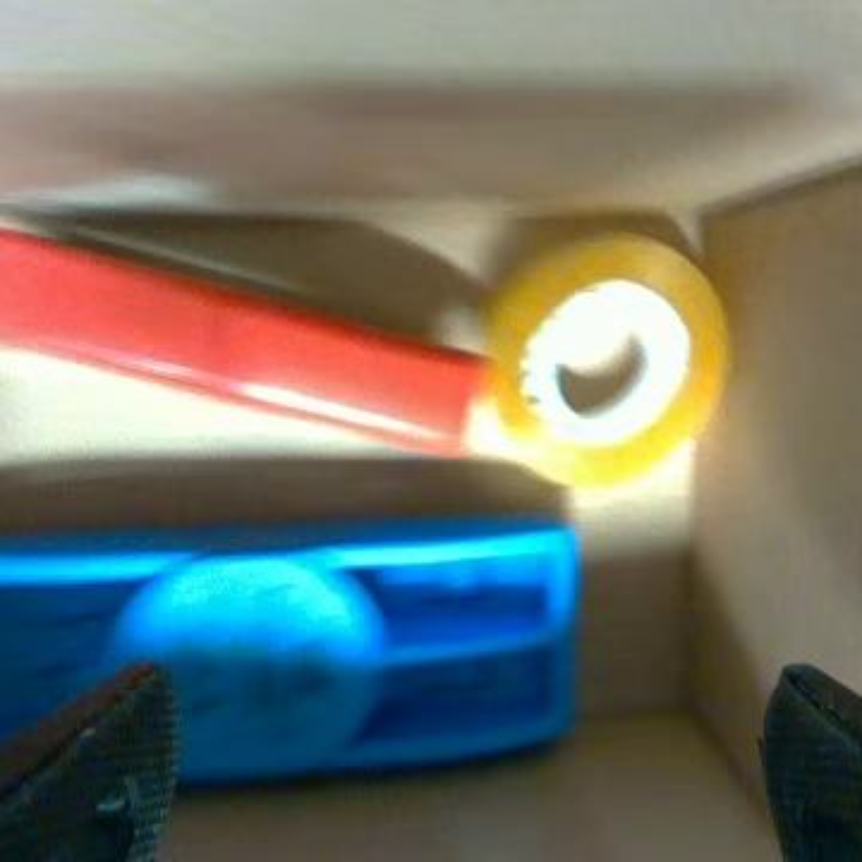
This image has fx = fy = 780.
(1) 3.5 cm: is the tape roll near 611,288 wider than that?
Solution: Yes.
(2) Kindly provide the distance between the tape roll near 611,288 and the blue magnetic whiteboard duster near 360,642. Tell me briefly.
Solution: Estimated: 9.4 cm.
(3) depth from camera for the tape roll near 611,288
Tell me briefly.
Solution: About 16.8 cm from the camera.
